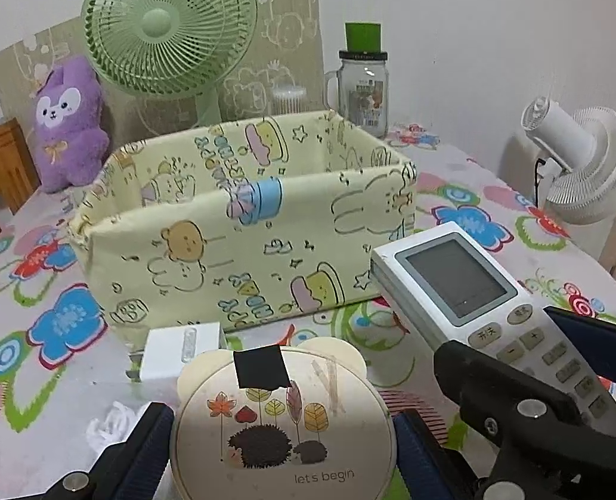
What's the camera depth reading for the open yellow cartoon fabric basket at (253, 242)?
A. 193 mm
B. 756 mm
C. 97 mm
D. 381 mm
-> A
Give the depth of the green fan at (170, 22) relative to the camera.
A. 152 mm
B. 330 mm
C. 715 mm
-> B
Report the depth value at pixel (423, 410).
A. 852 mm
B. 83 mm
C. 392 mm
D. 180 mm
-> D
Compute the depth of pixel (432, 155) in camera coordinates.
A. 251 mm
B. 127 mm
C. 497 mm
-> C
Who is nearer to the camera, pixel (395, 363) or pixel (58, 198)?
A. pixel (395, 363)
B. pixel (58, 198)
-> A
